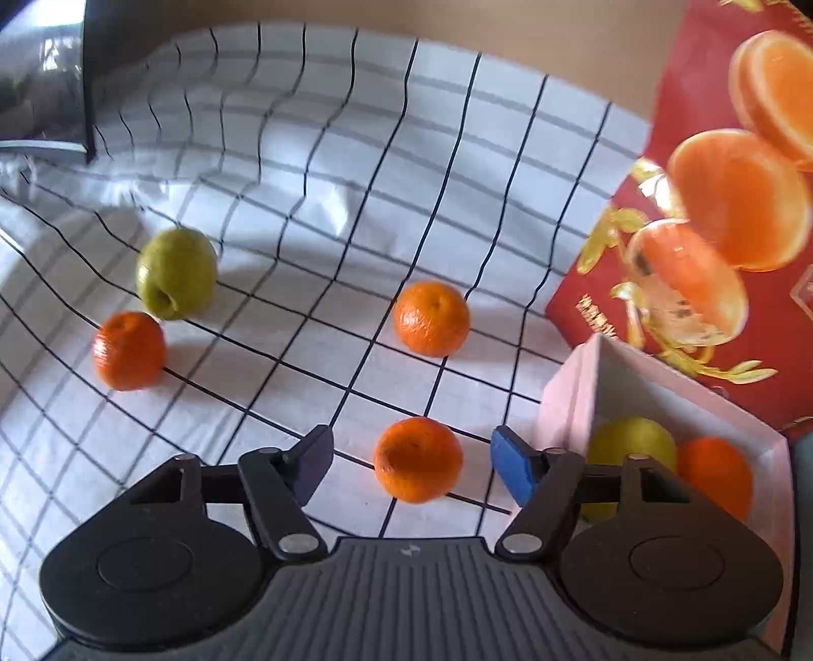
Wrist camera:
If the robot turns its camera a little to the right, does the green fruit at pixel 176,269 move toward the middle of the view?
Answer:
no
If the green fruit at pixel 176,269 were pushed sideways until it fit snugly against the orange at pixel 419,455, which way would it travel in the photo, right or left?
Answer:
right
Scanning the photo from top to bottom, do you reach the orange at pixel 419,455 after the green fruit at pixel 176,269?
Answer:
yes
